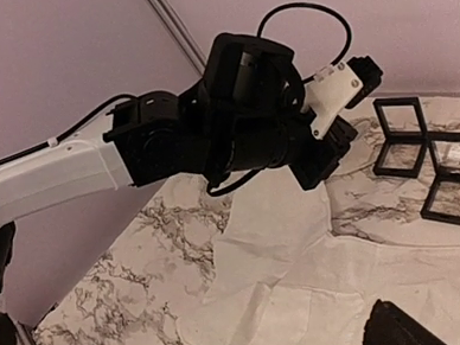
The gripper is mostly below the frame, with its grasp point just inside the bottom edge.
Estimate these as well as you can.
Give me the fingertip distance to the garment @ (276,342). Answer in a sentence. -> From the fingertips, the distance to the garment @ (276,342) comes to 349 mm.
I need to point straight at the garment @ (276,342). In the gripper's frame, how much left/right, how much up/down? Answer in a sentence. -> To line the gripper up with the garment @ (276,342) in its own frame, it should move 98 mm right and 278 mm down.
